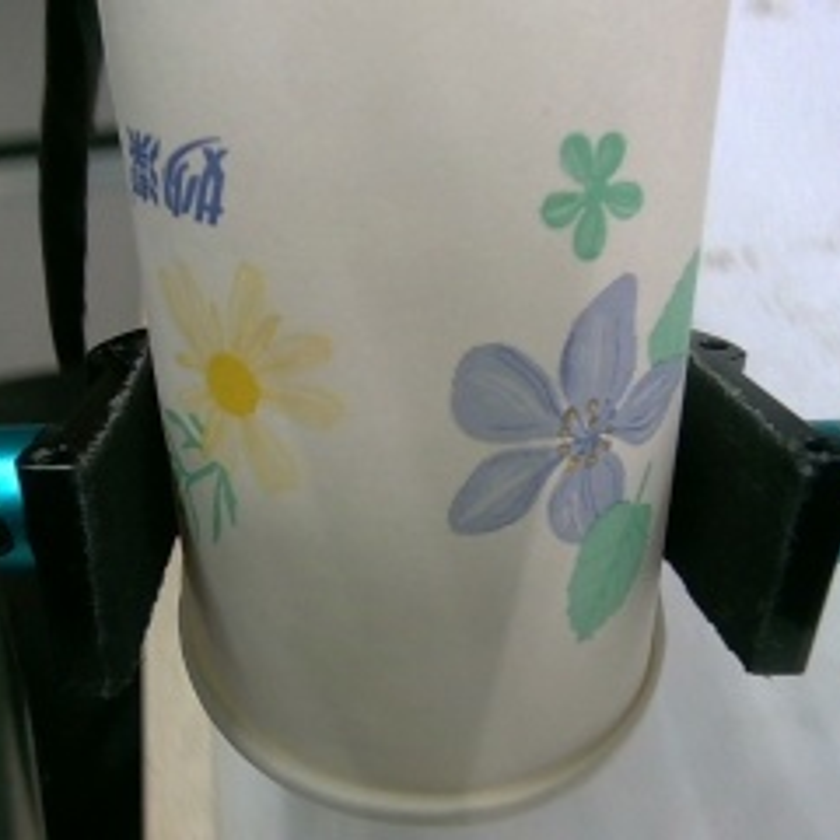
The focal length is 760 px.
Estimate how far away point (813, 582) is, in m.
0.076
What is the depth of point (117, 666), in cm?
8.0
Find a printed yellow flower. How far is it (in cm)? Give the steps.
Location: (246, 358)
Edge pixels: (238, 271), (278, 491)
Apparent span = sqrt((278 - 238)**2 + (491 - 271)**2) = 224 px
Physical span ~ 2.2 cm
Depth = focal length * physical span / apparent span = 760 * 2.2 / 224 = 7.5 cm
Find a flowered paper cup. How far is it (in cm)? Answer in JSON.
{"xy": [414, 166], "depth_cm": 6.2}
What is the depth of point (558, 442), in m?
0.073
